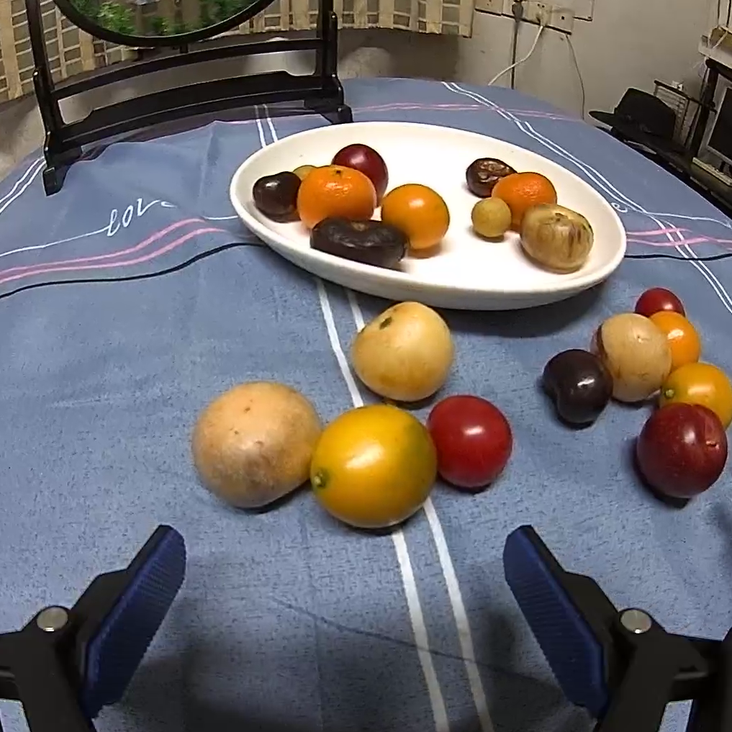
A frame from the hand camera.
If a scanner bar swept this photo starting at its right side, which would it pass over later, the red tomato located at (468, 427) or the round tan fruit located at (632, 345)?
the red tomato
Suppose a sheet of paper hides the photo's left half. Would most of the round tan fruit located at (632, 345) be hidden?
no
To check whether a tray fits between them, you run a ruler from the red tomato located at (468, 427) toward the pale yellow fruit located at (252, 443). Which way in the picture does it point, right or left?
left
